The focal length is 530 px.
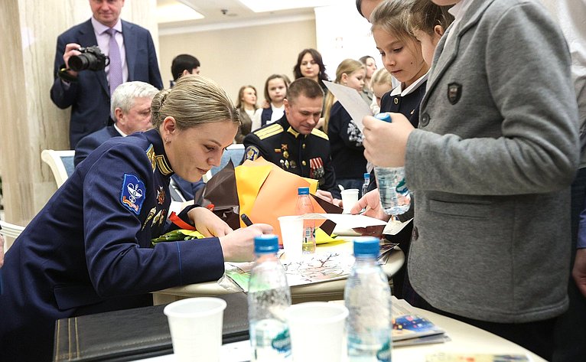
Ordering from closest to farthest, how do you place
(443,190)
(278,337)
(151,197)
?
(278,337)
(443,190)
(151,197)

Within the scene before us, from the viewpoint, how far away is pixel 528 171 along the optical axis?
84cm

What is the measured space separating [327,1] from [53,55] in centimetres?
651

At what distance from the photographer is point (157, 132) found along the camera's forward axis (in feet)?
5.15

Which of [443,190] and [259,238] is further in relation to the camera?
[443,190]

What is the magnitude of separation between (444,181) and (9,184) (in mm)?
3460

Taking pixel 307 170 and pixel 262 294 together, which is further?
pixel 307 170

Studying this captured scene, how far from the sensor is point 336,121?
3756 millimetres

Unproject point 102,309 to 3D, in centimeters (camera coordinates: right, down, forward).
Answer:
(-52, 35, 142)

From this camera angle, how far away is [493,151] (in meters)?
0.86

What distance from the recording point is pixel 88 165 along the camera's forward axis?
4.58ft

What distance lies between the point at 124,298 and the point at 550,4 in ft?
4.65

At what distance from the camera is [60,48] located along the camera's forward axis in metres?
3.43

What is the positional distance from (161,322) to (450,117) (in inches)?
25.8

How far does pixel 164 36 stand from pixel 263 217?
9618 millimetres

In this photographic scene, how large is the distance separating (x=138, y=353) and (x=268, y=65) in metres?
9.59

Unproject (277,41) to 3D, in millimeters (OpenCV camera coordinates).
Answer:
(-298, -2647, 9984)

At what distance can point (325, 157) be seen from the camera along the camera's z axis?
348cm

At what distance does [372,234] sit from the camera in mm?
1618

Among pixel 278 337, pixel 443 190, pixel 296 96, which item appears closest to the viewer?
pixel 278 337

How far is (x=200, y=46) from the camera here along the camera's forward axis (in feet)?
34.0

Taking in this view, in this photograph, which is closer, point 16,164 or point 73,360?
point 73,360

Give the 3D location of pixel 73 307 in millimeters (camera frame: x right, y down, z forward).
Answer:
(-582, 334, 1391)
